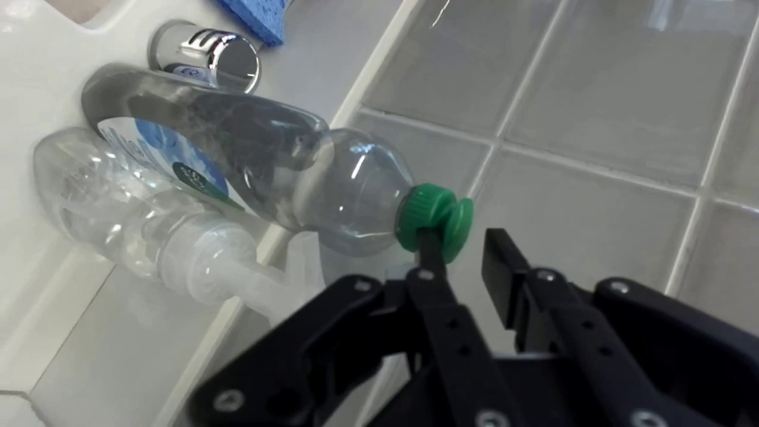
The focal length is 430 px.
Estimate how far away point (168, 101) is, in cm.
20.6
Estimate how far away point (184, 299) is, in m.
0.266
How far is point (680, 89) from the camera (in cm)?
22.9
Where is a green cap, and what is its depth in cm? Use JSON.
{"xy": [421, 209], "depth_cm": 16.3}
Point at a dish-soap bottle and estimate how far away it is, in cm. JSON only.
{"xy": [255, 150], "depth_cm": 17.9}
